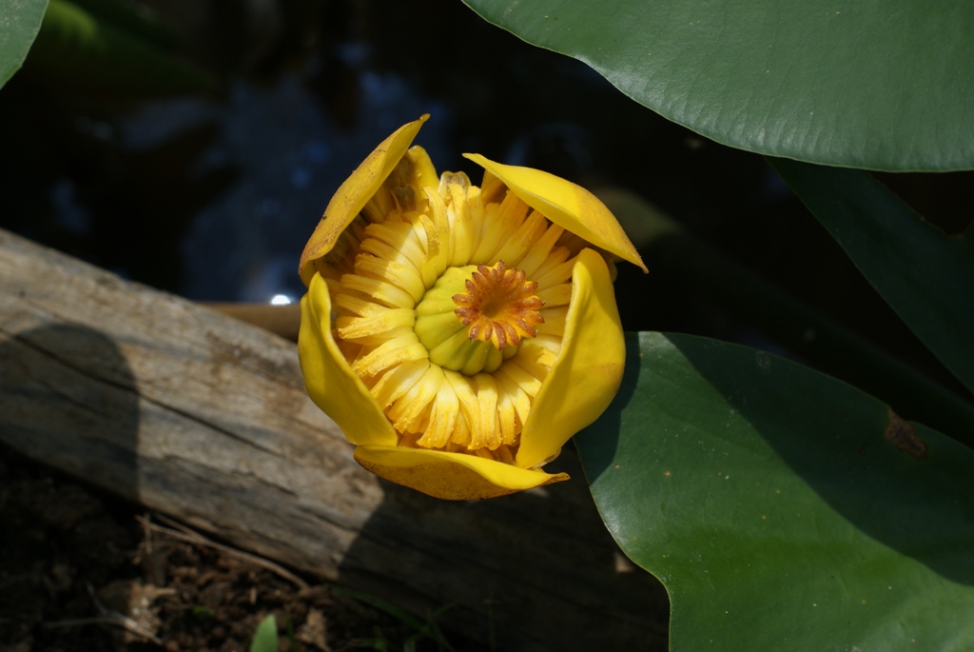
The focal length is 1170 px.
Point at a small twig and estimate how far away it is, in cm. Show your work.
Location: (233, 552)
Endpoints: (135, 517), (309, 586)
Size in pixels = sqrt((309 - 135)^2 + (586 - 517)^2) = 187 px
True size ≈ 3.1 cm
Distance = focal length * true size / size in pixels = 1170 * 3.1 / 187 = 19.4 cm
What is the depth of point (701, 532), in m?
0.159
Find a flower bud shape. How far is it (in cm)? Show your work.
Location: (461, 320)
Endpoints: (420, 118), (496, 495)
Size in pixels = sqrt((496 - 420)^2 + (495 - 118)^2) = 385 px
True size ≈ 4.9 cm
Distance = focal length * true size / size in pixels = 1170 * 4.9 / 385 = 14.9 cm
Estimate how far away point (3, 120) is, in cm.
27.0
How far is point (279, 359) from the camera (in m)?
0.193
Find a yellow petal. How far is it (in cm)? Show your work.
Location: (578, 365)
Endpoints: (545, 459), (604, 260)
Size in pixels = sqrt((604 - 545)^2 + (459 - 260)^2) = 208 px
True size ≈ 2.5 cm
Distance = focal length * true size / size in pixels = 1170 * 2.5 / 208 = 14.1 cm
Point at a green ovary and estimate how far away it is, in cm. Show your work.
Location: (453, 329)
Endpoints: (434, 285), (476, 373)
Size in pixels = sqrt((476 - 434)^2 + (373 - 285)^2) = 98 px
True size ≈ 1.3 cm
Distance = focal length * true size / size in pixels = 1170 * 1.3 / 98 = 15.5 cm
